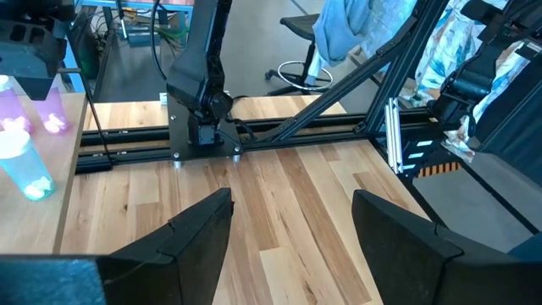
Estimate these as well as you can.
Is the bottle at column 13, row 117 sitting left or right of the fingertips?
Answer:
left
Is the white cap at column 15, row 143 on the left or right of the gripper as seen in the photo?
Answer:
left
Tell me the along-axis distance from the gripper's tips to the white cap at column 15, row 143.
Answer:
101mm
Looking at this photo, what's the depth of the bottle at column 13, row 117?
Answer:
283mm
